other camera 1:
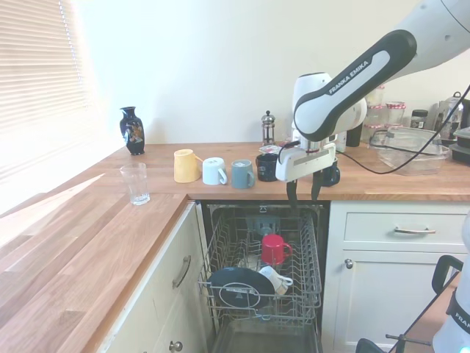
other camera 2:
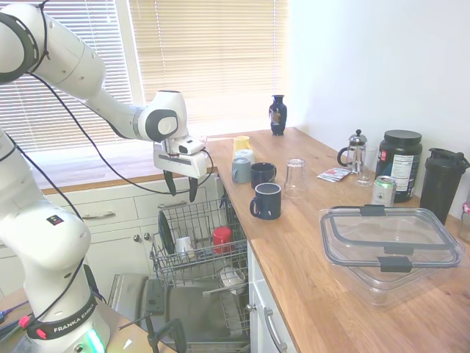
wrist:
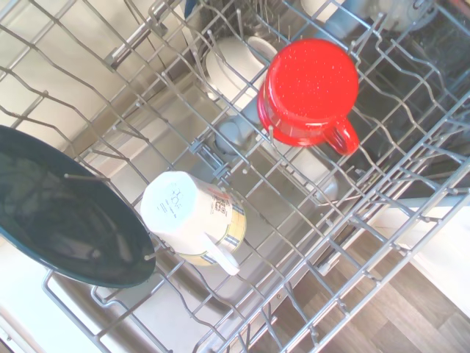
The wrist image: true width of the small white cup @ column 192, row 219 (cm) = 7.3
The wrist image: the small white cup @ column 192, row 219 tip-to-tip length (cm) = 10.5
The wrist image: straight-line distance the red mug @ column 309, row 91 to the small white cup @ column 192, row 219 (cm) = 14.8
